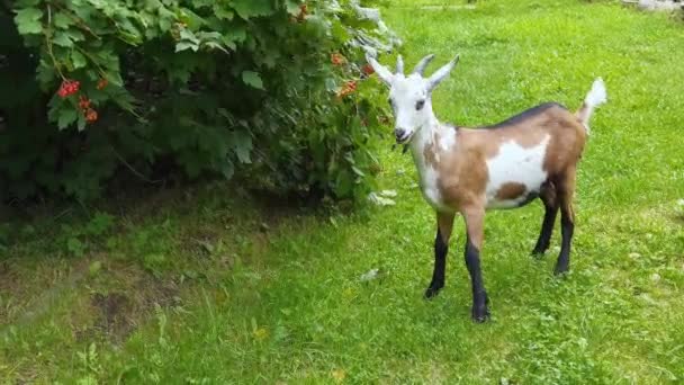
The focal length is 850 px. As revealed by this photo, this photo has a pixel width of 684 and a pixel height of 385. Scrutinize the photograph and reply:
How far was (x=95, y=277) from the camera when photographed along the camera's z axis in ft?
15.3

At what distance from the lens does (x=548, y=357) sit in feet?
13.3

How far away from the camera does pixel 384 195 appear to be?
20.7 ft

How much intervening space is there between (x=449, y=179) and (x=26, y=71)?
2.36 metres

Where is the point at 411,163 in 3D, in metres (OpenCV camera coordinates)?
(0.58, -0.24, 7.13)

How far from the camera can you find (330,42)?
15.8 feet

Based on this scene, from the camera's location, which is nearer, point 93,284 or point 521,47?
point 93,284

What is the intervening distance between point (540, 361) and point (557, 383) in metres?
0.17

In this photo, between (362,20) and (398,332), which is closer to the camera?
(398,332)

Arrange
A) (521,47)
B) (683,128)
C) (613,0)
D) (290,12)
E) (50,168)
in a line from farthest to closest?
(613,0)
(521,47)
(683,128)
(50,168)
(290,12)

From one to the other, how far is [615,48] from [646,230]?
546cm

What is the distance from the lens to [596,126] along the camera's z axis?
7.61 m

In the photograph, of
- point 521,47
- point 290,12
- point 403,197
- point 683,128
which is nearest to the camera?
point 290,12

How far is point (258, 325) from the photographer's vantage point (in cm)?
447

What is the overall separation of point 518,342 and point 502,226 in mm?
1559

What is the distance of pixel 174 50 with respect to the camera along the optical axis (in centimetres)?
404

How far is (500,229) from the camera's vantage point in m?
5.63

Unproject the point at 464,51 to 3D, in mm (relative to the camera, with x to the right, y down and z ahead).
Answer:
(1569, -1815, 10867)

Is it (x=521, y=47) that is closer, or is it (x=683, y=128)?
(x=683, y=128)

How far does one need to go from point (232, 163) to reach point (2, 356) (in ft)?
5.73

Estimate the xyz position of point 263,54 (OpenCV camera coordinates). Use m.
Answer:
(-0.41, -0.72, 4.44)

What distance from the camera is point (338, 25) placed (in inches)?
190

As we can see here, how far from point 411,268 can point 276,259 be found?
0.83 metres
